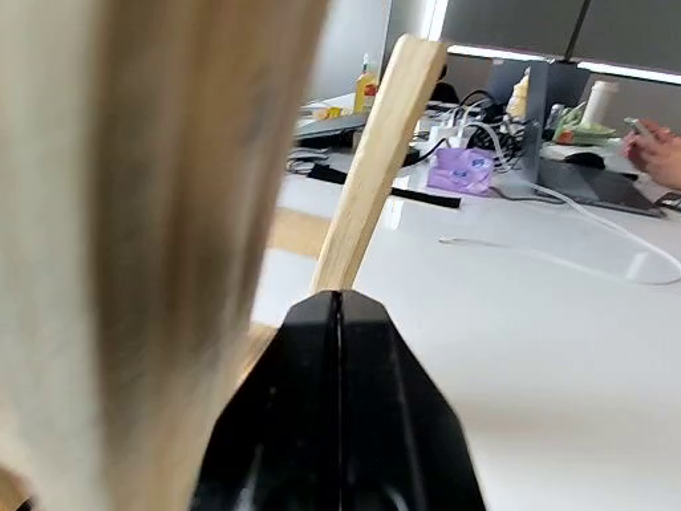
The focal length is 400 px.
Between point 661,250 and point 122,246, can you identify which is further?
point 661,250

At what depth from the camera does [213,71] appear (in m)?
0.063

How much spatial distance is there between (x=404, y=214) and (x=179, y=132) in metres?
0.602

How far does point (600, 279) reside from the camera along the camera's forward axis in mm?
514

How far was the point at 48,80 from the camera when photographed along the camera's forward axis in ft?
0.160

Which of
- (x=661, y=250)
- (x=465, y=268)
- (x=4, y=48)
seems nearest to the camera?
(x=4, y=48)

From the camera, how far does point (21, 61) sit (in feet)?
0.156

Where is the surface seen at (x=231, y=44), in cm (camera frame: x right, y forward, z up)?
(-1.6, 6.4, 3.2)

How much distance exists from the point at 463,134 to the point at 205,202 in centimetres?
91.0

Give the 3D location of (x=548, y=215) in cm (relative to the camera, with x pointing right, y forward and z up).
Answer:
(37.2, 71.5, 7.0)

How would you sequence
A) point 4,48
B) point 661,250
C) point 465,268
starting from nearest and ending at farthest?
point 4,48 < point 465,268 < point 661,250

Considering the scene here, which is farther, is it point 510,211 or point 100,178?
point 510,211

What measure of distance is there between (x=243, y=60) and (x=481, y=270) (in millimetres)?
480

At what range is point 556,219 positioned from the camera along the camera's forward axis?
69.8 cm

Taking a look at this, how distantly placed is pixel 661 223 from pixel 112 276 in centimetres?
93.2

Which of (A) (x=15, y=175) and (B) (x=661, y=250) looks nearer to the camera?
(A) (x=15, y=175)

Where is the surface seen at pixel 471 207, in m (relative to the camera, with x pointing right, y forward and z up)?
(0.231, 0.709, 0.084)

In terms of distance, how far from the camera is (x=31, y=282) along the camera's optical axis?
59 mm

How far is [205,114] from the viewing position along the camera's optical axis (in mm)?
65

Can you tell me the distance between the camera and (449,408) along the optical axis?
6.5cm

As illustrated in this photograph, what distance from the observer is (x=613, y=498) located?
0.241m

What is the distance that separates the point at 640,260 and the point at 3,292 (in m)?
0.713
